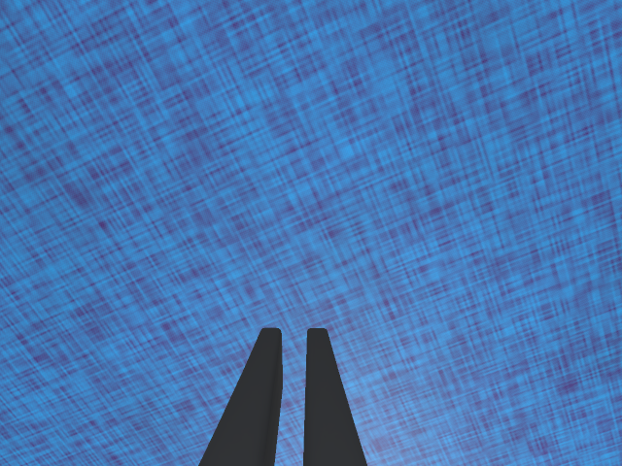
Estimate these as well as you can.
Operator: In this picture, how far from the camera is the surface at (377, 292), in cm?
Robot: 20 centimetres or so.
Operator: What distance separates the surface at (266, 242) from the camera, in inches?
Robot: It's roughly 8 inches from the lens.
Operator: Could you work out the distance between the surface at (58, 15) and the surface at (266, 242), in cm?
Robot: About 12 centimetres.
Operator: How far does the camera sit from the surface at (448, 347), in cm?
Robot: Its depth is about 21 centimetres.
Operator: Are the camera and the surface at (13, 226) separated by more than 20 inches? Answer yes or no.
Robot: no
